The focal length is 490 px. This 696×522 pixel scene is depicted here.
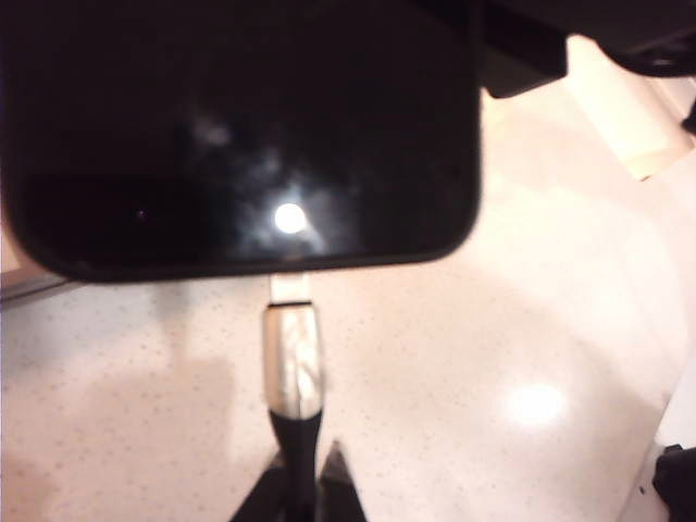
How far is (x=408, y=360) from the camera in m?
0.212

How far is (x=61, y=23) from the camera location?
0.212ft

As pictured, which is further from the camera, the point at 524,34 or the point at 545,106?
the point at 545,106

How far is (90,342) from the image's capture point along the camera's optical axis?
0.147 meters

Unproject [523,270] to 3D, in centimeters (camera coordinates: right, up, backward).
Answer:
(10.2, -0.5, -30.2)

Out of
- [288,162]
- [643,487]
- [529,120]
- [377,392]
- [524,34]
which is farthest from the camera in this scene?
[529,120]

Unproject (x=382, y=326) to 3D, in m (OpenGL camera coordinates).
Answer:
(0.011, -0.028, -0.213)

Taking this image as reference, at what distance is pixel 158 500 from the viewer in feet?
0.450

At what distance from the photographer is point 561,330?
0.964 feet

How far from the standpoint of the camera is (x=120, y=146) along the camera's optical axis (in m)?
0.068

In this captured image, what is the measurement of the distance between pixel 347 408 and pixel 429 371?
48 millimetres

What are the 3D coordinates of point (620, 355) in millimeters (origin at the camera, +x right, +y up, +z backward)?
(169, -60, -319)

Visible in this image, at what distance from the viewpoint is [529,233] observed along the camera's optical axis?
0.329 metres

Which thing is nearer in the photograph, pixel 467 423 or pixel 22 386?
pixel 22 386

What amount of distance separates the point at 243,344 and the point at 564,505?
0.540 ft

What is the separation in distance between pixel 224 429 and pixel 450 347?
114 millimetres

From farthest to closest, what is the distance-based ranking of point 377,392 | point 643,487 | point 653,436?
point 653,436 > point 643,487 > point 377,392

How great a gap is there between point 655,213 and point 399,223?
1.640 feet

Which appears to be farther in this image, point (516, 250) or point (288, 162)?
point (516, 250)

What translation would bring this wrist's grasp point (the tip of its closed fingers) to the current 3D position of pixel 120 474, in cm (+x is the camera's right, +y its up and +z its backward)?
(-5.5, -2.0, -4.0)

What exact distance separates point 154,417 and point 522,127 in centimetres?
36.5

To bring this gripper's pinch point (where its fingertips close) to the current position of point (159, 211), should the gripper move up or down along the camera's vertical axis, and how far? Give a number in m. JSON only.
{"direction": "up", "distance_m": 0.045}

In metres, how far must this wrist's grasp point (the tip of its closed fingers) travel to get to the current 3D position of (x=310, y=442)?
0.012

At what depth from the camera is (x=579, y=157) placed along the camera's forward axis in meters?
0.452

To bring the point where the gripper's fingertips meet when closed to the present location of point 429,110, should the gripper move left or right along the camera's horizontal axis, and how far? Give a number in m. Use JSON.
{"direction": "right", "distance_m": 0.022}

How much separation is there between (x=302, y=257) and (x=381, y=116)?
2.7 centimetres

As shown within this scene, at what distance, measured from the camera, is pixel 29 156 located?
6.4cm
